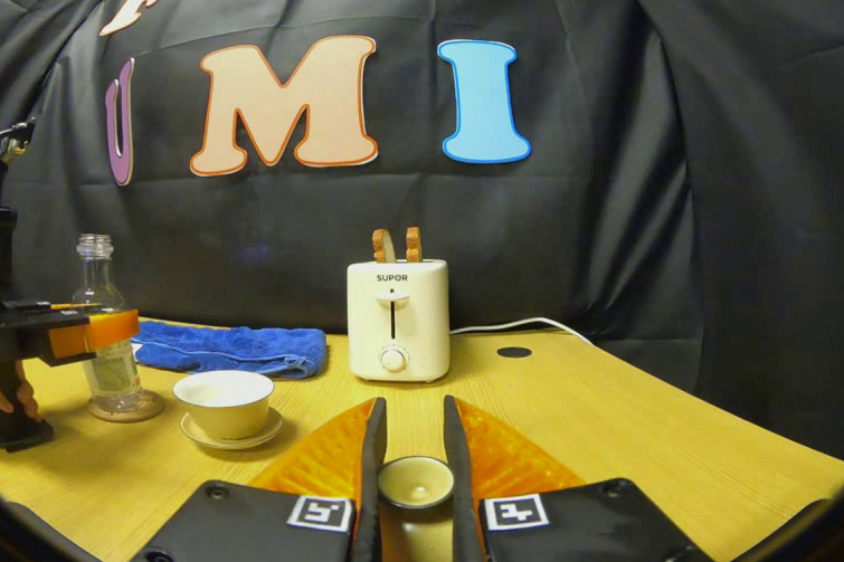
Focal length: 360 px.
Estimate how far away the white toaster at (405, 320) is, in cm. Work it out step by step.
Actual span ≈ 12.8 cm
Edges: (348, 322), (449, 320)
Span in the image = √((449 − 348)² + (322 − 320)²) = 101 px
Depth = focal length × actual span / span in the image = 360 × 12.8 / 101 = 45.6 cm
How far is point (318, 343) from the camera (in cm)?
54.1
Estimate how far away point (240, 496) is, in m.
0.057
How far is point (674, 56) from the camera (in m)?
0.533
